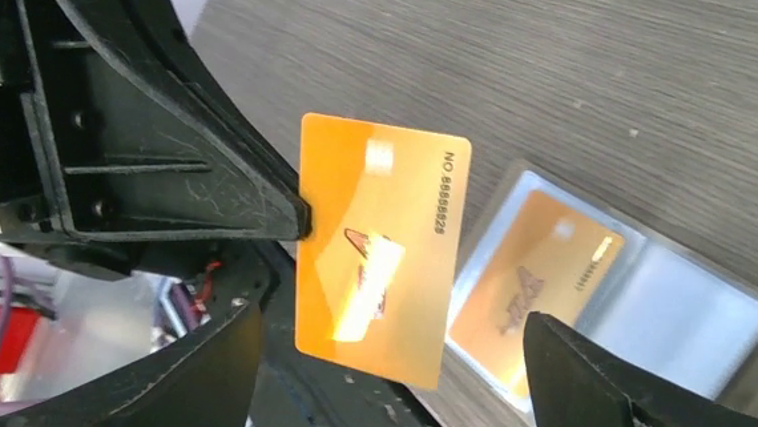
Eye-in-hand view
From the tips of the fingers, how far forward along the approach axis is the orange-tan card @ 384,174 (inches)? Return JSON.
Answer:
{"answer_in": 1.8}
